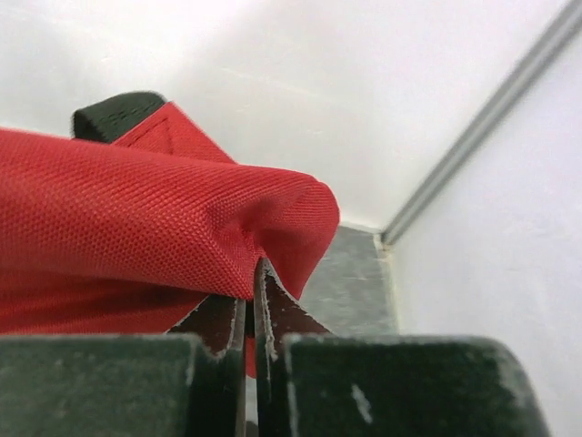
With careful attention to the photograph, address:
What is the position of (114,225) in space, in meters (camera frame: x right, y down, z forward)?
(-0.041, 0.002, 0.089)

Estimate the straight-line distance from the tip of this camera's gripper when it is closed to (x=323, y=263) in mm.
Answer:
575

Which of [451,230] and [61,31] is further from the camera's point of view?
[451,230]

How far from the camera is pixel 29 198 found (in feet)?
0.279

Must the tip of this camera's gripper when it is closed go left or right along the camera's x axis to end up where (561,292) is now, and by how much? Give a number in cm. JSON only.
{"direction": "right", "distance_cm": 30.9}

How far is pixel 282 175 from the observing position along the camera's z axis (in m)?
0.116

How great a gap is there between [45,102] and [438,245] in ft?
2.323

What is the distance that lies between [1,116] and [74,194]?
74.7 cm

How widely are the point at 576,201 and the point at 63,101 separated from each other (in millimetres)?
742

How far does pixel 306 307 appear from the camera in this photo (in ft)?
2.120

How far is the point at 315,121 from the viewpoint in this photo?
2.156 feet

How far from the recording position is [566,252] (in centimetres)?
45.9

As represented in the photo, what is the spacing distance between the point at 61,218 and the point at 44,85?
0.667m

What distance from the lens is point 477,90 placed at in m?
0.612

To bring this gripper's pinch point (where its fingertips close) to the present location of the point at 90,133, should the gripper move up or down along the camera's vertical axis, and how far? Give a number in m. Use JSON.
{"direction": "up", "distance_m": 0.050}

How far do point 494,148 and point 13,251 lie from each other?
0.647m

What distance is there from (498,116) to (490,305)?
277 millimetres

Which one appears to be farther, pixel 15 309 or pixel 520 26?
pixel 520 26

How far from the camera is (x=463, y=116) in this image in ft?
2.114

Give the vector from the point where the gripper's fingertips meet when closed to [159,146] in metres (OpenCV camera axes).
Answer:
(-0.035, -0.045, -0.003)

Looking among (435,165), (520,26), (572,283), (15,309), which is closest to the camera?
(15,309)

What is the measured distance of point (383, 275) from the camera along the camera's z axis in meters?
0.747

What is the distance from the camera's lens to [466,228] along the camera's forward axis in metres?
0.625

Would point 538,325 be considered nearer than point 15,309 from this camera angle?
No

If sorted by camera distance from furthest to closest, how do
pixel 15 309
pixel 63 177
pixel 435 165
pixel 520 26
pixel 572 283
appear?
pixel 435 165
pixel 520 26
pixel 572 283
pixel 15 309
pixel 63 177

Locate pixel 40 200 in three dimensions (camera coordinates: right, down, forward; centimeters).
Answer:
(-5.8, -0.4, 8.5)

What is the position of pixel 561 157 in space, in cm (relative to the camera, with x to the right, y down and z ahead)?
(32.0, -7.2, 49.5)
